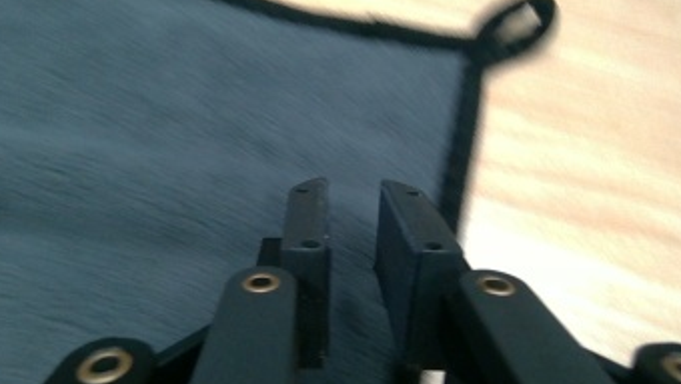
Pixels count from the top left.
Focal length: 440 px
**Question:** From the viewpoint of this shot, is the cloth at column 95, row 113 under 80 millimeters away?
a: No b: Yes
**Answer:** a

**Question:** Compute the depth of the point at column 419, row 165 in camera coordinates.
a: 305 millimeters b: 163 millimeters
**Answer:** b

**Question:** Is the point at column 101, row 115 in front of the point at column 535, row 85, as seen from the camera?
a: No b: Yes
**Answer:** b

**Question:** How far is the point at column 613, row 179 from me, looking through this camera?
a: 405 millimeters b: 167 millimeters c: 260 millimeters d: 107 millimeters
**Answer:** b

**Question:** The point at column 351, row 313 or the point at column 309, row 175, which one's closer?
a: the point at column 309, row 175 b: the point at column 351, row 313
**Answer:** b

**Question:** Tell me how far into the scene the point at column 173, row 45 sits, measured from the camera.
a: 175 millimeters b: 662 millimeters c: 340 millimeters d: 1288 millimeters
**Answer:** a

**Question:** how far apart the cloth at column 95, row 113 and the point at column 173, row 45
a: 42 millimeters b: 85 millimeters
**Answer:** a

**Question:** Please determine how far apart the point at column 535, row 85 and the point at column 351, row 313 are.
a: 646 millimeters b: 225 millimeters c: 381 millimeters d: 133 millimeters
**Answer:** d

